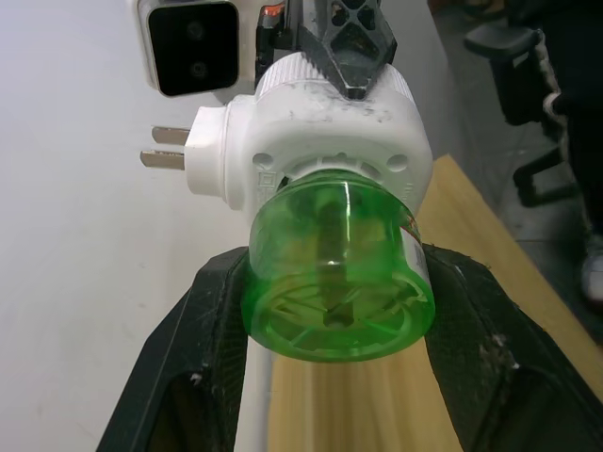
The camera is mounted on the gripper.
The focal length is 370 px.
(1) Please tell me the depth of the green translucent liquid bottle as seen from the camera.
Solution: ~0.073 meters.
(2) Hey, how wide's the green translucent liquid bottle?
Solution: ~0.034 meters.
